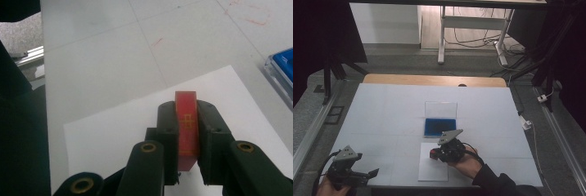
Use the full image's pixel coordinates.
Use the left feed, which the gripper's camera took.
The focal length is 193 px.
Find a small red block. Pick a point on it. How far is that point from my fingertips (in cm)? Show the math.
Where the fingertips would meet: pixel (183, 117), depth ≈ 11.2 cm
Small red block: pixel (186, 129), depth ≈ 9.1 cm
Forward = object depth − fingertip depth = 9.1 − 11.2 = -2.1 cm
Right of the fingertips ≈ 0.0 cm
Down from the fingertips ≈ 0.4 cm
Distance = √(forward² + right² + down²) = √((-2.1)² + 0.0² + 0.4²) = 2.1 cm
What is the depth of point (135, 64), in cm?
18.5
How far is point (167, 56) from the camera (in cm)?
18.6
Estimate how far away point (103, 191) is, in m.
0.058
